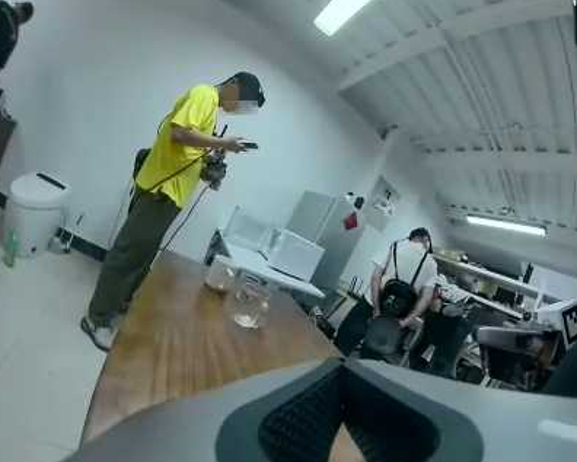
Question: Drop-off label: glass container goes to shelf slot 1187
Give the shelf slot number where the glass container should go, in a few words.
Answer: Shelf slot 1187

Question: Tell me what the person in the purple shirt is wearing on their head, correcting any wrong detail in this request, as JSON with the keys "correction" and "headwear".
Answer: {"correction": "No one is in a purple shirt; the person at the left wears a yellow one", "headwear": "dark cap"}

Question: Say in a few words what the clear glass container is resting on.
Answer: The brown wooden table

Question: Estimate the distance from the camera to point (x=436, y=64). A rough figure will do.
Answer: ~5 feet

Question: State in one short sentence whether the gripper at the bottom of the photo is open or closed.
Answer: The gripper looks closed, with its two jaws meeting.

Question: How much distance separates the camera from the yellow shirt located at (x=179, y=149)? A rough figure will do.
Answer: ~3 feet

